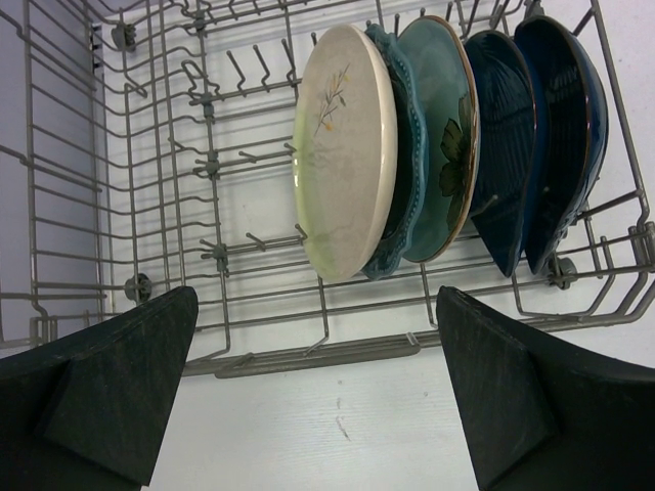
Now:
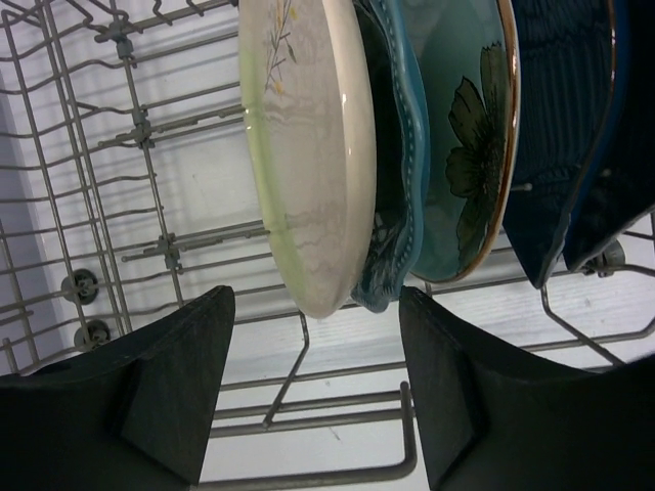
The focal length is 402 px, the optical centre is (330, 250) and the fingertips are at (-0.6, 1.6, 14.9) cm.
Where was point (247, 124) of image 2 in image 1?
[295, 161]
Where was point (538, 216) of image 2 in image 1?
[504, 220]
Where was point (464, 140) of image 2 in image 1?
[450, 157]
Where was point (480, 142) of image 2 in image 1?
[460, 155]
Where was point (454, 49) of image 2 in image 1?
[443, 103]
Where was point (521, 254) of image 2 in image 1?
[492, 248]
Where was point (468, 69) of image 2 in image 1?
[451, 113]
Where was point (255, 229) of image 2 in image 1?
[290, 242]
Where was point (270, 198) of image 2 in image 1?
[307, 216]
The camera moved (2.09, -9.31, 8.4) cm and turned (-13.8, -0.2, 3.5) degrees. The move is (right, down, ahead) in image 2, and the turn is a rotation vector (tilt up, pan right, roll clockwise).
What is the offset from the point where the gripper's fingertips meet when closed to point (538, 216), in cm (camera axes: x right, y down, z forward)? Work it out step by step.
Match in image 1: (504, 220)
Lens distortion: small
Corrected for the turn = (504, 220) rotated by (13.8, 0.2, -3.5) degrees = (510, 107)
Parallax in y = 107 - 216 = -109 px
Pixels from centre = 107 - 250 = -143 px
Depth = (focal length * move down - pixels from centre * move ahead) / parallax = (402 * (-9.31) - (-143) * 8.4) / (-109) = (-3742.62 - (-1201.2)) / (-109) = -2541.42 / (-109) = 23.3 cm
Right of the camera = (x - centre x) * depth / focal length = (538 - 330) * 23.3 / 402 = 12.1 cm
Down from the camera = (y - centre y) * depth / focal length = (216 - 250) * 23.3 / 402 = -2.0 cm
From the fingertips = (right, down, depth) - fingertips = (12.1, -2.0, 23.3) - (-0.6, 1.6, 14.9) = (12.7, -3.6, 8.4) cm
Would the fingertips close on that exact spot? no
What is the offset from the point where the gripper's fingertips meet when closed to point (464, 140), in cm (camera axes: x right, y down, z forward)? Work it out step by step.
Match in image 1: (450, 157)
Lens distortion: small
Corrected for the turn = (450, 157) rotated by (13.8, 0.2, -3.5) degrees = (453, 38)
Parallax in y = 38 - 140 = -102 px
Pixels from centre = 38 - 250 = -212 px
Depth = (focal length * move down - pixels from centre * move ahead) / parallax = (402 * (-9.31) - (-212) * 8.4) / (-102) = (-3742.62 - (-1780.8)) / (-102) = -1961.82 / (-102) = 19.2 cm
Right of the camera = (x - centre x) * depth / focal length = (464 - 330) * 19.2 / 402 = 6.4 cm
Down from the camera = (y - centre y) * depth / focal length = (140 - 250) * 19.2 / 402 = -5.3 cm
From the fingertips = (right, down, depth) - fingertips = (6.4, -5.3, 19.2) - (-0.6, 1.6, 14.9) = (7.0, -6.9, 4.3) cm
Would the fingertips close on that exact spot? no
